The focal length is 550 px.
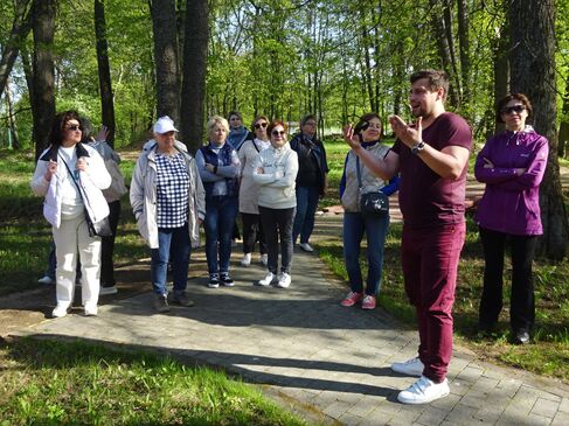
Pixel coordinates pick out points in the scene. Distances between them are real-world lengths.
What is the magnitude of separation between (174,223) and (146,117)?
125 feet

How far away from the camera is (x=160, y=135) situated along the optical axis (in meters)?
5.26

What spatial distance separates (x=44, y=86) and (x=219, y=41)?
22449 mm

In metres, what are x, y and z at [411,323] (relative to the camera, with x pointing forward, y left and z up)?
(5.07, -1.15, -1.01)

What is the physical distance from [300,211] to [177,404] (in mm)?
4570

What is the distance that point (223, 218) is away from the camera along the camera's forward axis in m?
6.15

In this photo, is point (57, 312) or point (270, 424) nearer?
point (270, 424)

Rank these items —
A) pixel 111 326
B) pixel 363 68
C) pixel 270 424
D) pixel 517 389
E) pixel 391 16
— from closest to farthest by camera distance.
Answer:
pixel 270 424
pixel 517 389
pixel 111 326
pixel 391 16
pixel 363 68

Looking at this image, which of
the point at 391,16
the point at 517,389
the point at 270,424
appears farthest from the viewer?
the point at 391,16

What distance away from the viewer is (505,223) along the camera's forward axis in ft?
15.0

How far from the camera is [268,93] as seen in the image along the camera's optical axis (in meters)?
38.3

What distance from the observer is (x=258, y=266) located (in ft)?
23.5

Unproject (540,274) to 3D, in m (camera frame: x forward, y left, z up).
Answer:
(6.42, -2.89, -0.70)

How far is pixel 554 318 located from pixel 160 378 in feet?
12.4

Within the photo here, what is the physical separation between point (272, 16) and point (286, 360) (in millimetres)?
6619

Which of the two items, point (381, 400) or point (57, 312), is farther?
point (57, 312)

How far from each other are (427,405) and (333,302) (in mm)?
2175

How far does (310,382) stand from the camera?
3.83 meters

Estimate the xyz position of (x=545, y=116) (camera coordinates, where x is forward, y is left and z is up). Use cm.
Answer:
(641, -294, 110)

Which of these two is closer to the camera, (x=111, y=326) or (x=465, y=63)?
(x=111, y=326)

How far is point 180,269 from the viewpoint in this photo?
551cm

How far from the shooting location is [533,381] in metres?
3.95

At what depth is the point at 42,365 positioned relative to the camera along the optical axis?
3965mm
